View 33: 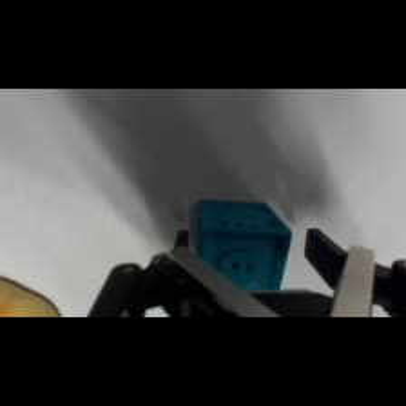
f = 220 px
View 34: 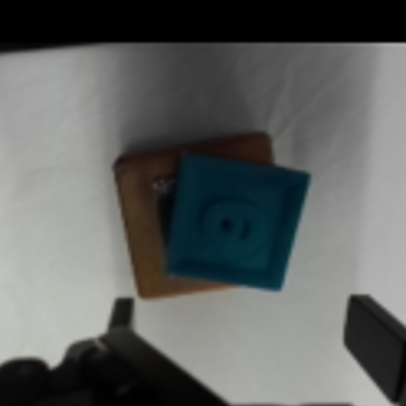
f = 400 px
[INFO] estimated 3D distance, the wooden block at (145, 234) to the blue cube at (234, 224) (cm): 5.2
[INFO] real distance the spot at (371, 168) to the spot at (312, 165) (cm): 3.7
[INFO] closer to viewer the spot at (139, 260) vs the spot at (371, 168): spot at (139, 260)
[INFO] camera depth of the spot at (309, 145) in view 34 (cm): 26.5
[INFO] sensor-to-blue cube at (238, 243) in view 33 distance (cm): 13.0
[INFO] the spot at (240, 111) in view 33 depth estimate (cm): 15.1
